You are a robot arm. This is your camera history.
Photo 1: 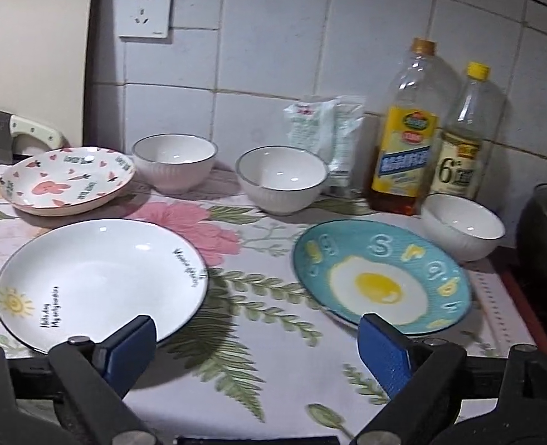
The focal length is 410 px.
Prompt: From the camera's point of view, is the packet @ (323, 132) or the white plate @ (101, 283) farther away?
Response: packet

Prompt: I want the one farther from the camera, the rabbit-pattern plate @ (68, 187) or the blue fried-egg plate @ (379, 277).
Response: rabbit-pattern plate

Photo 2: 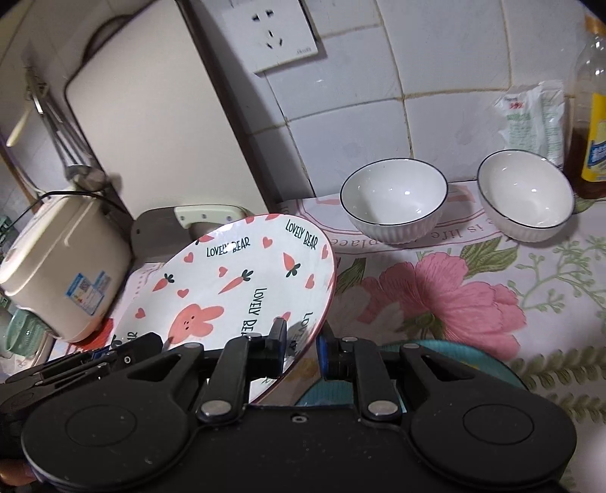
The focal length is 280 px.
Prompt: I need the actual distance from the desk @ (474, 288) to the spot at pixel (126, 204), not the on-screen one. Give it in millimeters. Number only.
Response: 525

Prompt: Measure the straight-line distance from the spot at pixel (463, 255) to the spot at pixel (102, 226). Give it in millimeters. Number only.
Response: 557

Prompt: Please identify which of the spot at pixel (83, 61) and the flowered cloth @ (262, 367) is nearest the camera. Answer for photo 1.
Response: flowered cloth @ (262, 367)

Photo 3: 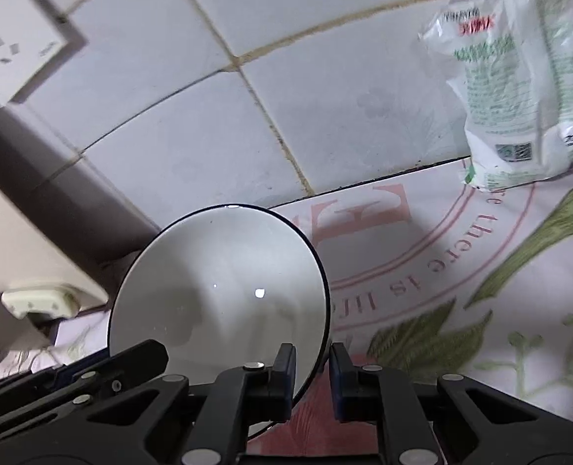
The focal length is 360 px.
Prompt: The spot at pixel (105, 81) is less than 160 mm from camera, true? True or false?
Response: False.

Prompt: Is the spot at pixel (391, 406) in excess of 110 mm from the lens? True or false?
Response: False.

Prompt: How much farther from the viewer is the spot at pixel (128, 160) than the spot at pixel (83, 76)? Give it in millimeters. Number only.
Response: 65

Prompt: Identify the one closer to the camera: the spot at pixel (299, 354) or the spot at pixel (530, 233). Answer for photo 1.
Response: spot at pixel (299, 354)

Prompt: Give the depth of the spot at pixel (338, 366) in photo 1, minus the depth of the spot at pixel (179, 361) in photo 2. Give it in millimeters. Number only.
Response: 265

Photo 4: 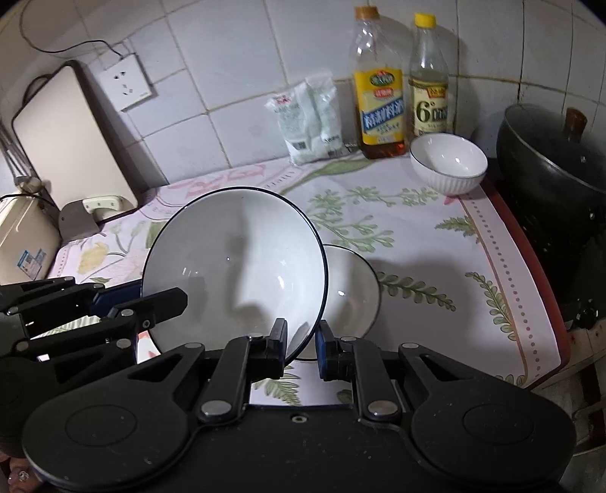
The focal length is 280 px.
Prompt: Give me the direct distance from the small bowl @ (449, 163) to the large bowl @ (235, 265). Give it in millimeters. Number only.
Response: 370

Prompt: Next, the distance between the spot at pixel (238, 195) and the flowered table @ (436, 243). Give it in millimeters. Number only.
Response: 265

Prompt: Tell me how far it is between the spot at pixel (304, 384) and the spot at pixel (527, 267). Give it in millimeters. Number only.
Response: 306

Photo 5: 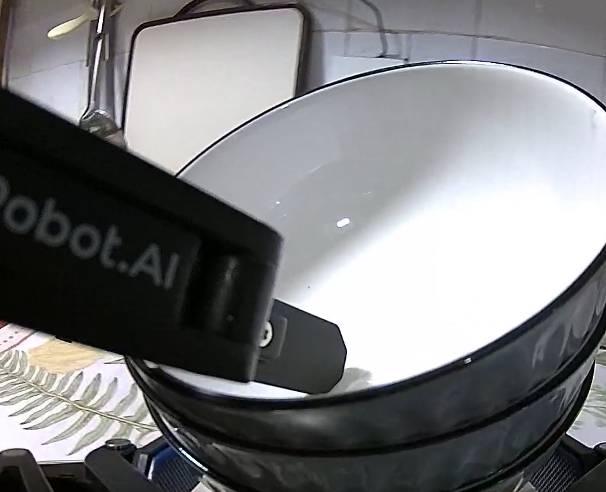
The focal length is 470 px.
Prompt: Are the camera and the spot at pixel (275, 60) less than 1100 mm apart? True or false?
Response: True.

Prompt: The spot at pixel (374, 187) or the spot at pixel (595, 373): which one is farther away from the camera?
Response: spot at pixel (595, 373)

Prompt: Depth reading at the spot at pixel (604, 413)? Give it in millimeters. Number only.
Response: 341

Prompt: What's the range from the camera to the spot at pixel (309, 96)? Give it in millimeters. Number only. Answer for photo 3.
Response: 233

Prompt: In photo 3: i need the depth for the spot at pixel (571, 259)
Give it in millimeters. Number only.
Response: 177

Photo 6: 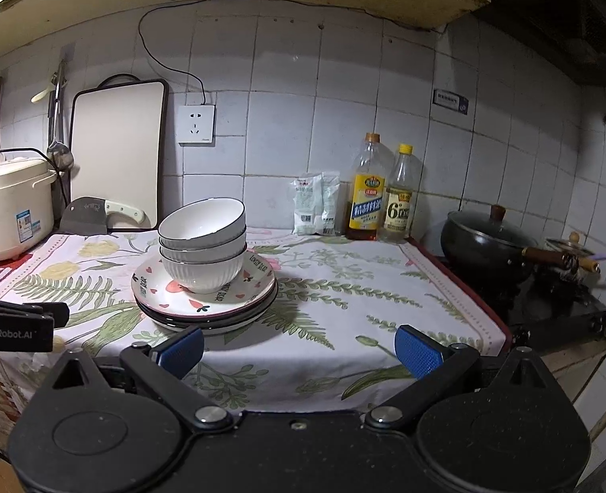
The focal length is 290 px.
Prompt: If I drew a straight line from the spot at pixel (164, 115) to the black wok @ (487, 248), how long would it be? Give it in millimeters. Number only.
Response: 770

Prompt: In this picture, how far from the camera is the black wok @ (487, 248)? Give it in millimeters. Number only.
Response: 539

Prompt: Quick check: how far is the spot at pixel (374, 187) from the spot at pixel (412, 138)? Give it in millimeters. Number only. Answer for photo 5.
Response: 18

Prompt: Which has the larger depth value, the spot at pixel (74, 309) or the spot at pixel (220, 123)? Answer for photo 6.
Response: spot at pixel (220, 123)

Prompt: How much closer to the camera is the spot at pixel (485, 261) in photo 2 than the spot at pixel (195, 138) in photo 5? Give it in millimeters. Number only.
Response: 353

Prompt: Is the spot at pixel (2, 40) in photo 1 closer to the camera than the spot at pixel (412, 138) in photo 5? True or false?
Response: False.

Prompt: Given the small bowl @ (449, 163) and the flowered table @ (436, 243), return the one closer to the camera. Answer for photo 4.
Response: flowered table

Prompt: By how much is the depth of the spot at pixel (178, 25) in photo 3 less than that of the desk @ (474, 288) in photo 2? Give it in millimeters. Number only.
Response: 49

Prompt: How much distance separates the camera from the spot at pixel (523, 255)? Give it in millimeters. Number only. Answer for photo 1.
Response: 504

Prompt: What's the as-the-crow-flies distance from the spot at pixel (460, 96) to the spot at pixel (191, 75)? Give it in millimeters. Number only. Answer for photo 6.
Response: 692

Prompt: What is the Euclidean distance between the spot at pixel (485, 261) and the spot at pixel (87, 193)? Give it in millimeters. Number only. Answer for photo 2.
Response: 578

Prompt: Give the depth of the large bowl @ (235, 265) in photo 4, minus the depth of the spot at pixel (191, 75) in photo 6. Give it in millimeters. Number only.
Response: -387

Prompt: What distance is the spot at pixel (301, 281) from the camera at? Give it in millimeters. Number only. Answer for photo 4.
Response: 160

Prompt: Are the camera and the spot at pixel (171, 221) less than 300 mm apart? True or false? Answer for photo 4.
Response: True.

